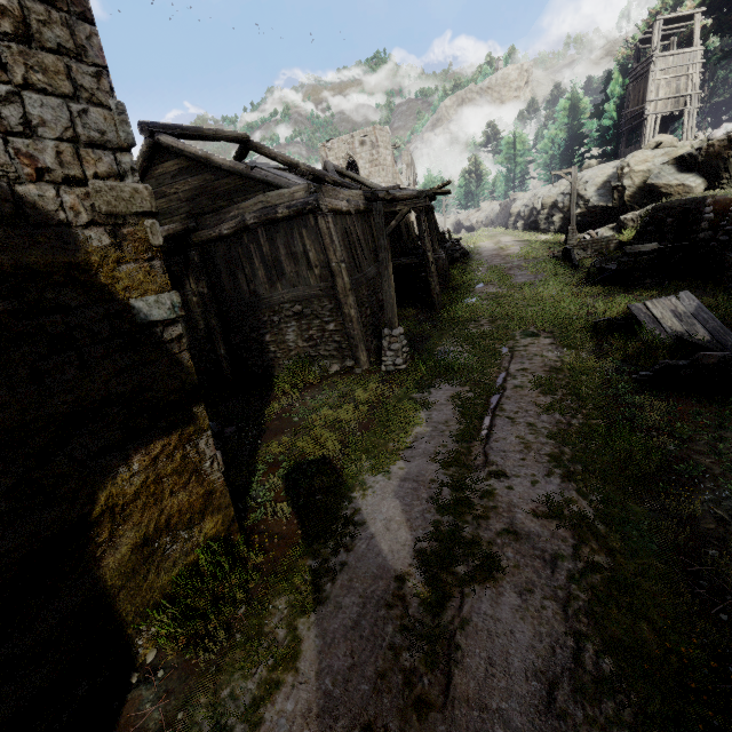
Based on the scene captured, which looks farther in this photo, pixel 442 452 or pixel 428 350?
pixel 428 350

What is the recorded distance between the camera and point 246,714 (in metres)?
3.89

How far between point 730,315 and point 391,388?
994cm

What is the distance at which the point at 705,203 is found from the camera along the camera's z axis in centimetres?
1480

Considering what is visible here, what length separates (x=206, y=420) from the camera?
5465 millimetres

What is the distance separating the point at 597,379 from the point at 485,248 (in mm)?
21707

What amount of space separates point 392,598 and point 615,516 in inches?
136

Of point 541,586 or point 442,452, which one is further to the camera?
point 442,452

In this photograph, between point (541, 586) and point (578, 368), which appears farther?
point (578, 368)

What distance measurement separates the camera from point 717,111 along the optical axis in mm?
46656

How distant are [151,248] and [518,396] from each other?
7753mm

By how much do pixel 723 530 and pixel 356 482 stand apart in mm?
5371

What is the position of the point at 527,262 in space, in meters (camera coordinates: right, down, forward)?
(9.37, -5.99, 21.19)

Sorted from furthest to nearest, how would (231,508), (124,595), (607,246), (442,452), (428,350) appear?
(607,246)
(428,350)
(442,452)
(231,508)
(124,595)

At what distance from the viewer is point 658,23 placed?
2617 cm

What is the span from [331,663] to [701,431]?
7249mm

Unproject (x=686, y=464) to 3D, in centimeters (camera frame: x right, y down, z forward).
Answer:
(525, 162, 599)

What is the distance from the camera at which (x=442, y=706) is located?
366cm

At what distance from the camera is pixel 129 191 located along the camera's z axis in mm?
4355

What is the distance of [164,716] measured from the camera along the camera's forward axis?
412cm

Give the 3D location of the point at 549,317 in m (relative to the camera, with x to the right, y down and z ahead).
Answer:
(6.14, -1.63, 12.24)

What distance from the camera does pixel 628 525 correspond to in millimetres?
5188

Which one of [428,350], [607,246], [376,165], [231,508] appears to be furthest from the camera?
[376,165]
